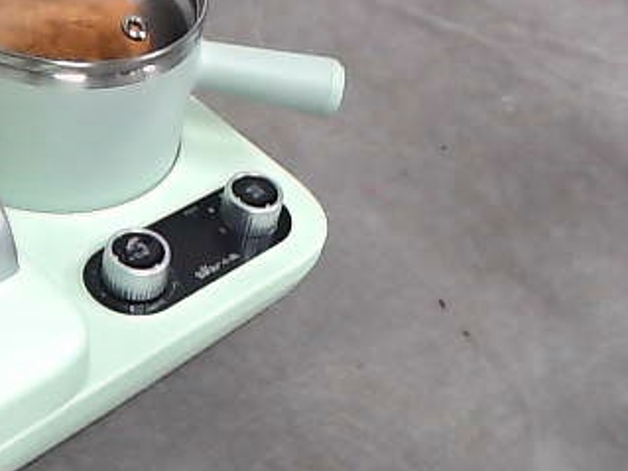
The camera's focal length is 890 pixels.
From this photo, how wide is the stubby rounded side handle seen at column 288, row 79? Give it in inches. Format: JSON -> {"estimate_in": 1.1}
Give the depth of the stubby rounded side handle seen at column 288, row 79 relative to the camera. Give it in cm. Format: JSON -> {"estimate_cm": 49.0}
